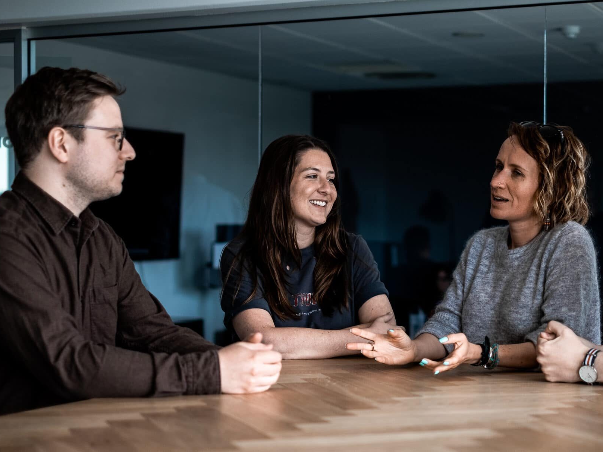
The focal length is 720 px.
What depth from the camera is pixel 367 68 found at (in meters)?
4.37

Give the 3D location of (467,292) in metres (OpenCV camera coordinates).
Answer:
(0.56, 0.23, 2.45)

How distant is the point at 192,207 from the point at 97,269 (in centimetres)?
261

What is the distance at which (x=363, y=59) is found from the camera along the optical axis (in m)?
4.26

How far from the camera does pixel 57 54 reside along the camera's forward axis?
4279 mm

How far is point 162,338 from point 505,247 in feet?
3.79

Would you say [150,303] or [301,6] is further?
[301,6]

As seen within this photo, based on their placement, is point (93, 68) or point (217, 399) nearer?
point (217, 399)

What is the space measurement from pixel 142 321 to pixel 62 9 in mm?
2443

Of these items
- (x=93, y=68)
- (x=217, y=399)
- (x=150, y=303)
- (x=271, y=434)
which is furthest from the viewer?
(x=93, y=68)

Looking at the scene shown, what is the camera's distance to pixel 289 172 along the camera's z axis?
9.10 ft

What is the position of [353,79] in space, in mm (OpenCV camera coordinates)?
(320, -908, 4447)

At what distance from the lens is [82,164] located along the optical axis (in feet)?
6.13

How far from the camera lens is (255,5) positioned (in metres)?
3.59

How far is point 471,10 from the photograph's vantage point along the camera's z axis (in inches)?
138

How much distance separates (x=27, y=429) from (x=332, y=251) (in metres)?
1.48

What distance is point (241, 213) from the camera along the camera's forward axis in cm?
443

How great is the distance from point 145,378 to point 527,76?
290 cm

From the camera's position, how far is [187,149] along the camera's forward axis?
4.58 metres

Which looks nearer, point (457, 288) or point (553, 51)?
point (457, 288)

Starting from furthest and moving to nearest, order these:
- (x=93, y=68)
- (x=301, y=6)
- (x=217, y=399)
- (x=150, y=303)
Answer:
1. (x=93, y=68)
2. (x=301, y=6)
3. (x=150, y=303)
4. (x=217, y=399)

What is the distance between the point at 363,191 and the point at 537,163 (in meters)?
2.43

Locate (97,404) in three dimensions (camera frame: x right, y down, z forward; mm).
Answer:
(-463, 406, 1630)
